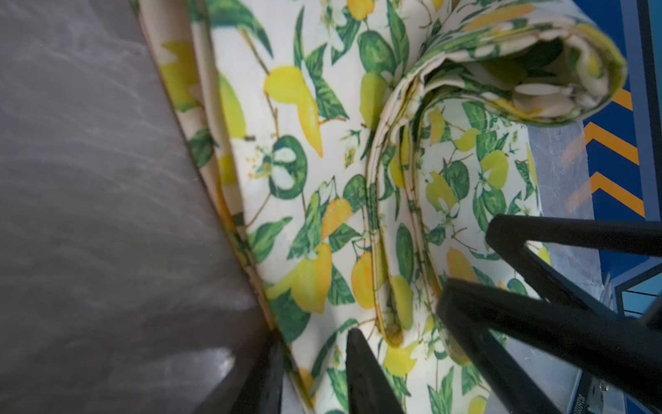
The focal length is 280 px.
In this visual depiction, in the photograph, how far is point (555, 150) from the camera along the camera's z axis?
0.341 metres

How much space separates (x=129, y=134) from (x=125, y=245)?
28mm

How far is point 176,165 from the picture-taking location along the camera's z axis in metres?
0.079

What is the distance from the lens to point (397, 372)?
0.416ft

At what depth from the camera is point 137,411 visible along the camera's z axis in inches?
2.94

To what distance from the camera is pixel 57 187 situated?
0.063 metres

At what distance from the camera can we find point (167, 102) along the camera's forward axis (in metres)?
0.077

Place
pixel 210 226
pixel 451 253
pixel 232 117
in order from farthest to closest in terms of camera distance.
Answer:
pixel 451 253, pixel 210 226, pixel 232 117

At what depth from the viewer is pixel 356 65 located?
3.95 inches

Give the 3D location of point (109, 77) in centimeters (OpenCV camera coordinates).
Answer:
(-5.8, -3.2, 6.8)

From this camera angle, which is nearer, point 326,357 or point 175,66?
point 175,66

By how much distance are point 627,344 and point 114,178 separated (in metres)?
0.126

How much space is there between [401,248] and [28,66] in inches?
5.12

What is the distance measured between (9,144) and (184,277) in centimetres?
4.9

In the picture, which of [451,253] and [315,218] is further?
[451,253]

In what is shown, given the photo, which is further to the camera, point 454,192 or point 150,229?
point 454,192

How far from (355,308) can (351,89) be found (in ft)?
0.255

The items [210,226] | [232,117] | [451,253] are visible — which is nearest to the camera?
[232,117]

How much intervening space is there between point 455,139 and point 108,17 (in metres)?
0.145

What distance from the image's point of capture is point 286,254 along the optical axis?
0.279 ft

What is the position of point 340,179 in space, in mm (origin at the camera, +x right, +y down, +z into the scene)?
(3, -10, 103)

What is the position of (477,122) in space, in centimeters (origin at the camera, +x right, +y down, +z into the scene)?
(7.9, -4.3, 15.2)

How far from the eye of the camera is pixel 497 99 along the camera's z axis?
11.1 cm
